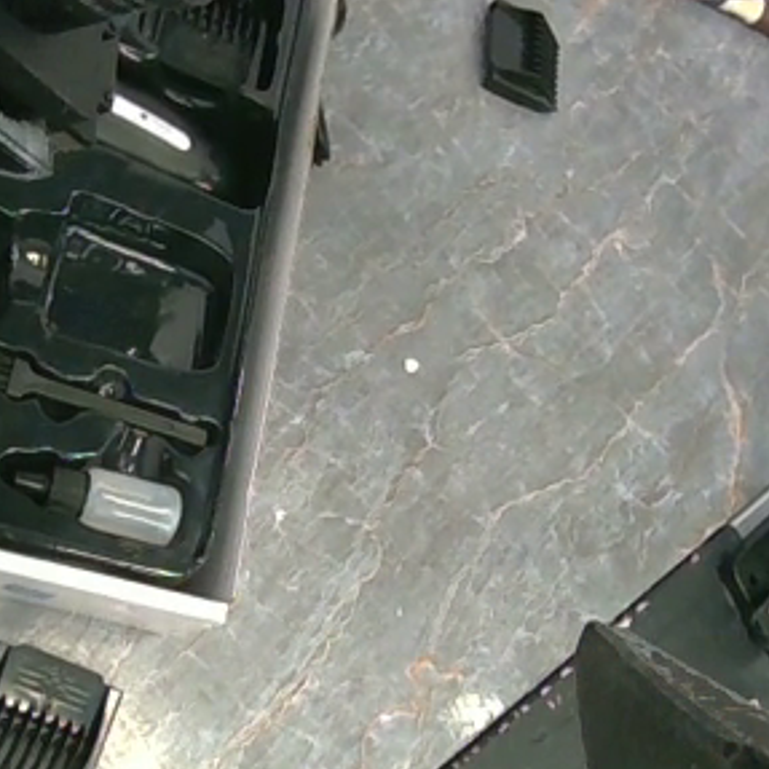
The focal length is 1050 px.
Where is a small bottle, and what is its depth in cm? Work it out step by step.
Pixel: (119, 505)
Endpoints: (13, 479), (180, 520)
Apparent size = sqrt((180 - 13)**2 + (520 - 479)**2) = 172 px
Actual size ~ 5.3 cm
Distance = focal length * actual size / apparent size = 1050 * 5.3 / 172 = 32.4 cm
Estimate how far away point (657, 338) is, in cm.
54.3
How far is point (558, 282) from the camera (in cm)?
51.8
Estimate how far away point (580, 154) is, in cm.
54.2
